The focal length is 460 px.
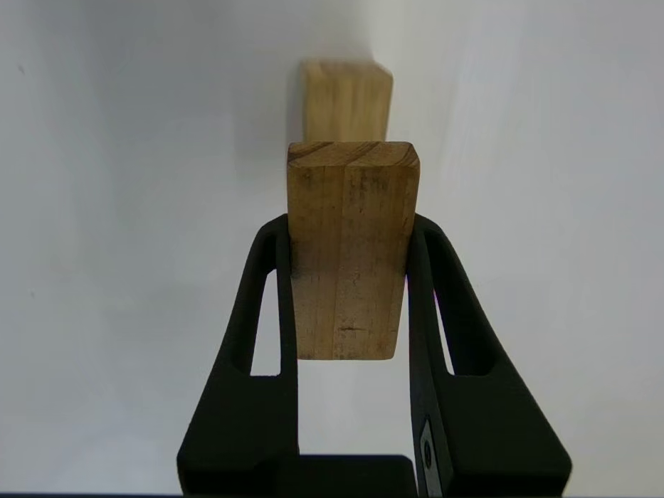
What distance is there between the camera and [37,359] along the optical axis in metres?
0.273

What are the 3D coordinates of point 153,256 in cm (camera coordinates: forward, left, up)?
(25.6, 10.2, -0.4)

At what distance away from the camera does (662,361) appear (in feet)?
1.237

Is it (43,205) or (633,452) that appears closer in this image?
(43,205)

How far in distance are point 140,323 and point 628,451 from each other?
0.437m

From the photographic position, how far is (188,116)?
0.223m

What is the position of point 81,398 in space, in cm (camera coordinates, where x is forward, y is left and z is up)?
(29.5, 16.8, -10.0)

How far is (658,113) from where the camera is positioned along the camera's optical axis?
264mm

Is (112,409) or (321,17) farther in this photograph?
(112,409)

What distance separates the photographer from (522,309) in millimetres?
321

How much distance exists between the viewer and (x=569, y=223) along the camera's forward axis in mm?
292

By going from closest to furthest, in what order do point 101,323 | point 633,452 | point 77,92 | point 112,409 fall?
point 77,92, point 101,323, point 112,409, point 633,452

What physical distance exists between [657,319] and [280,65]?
32.5cm

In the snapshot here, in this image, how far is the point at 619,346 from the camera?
359mm

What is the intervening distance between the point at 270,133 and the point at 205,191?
0.048 metres

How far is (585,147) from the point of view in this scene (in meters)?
0.267

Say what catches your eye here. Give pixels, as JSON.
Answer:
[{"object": "rectangular building block", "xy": [351, 248]}]

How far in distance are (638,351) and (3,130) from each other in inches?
17.41
